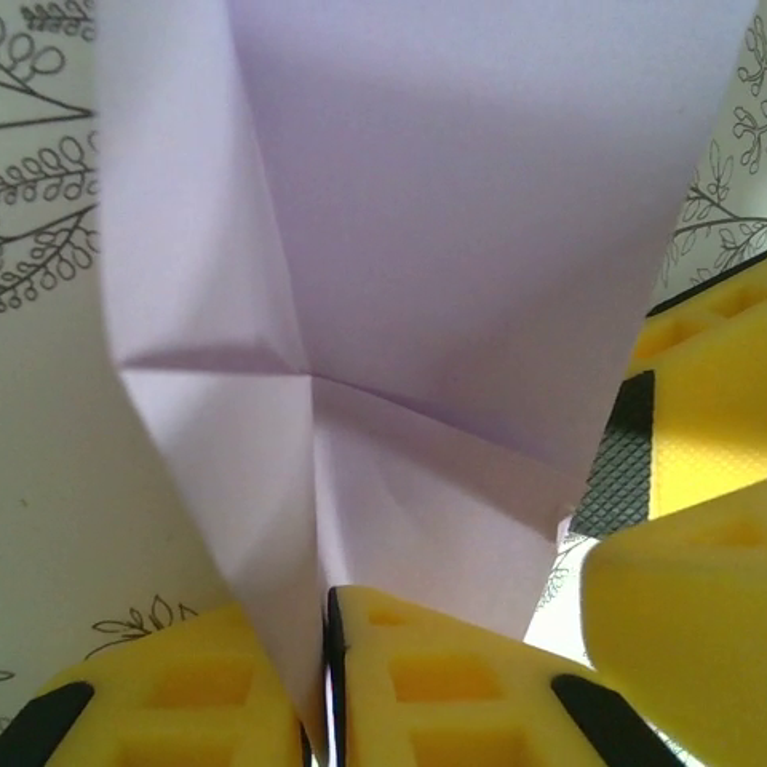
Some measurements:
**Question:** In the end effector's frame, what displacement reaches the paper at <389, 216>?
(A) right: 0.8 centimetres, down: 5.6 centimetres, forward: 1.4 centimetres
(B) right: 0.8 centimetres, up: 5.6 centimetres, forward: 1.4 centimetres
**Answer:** B

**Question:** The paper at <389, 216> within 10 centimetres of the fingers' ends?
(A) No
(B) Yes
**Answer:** B

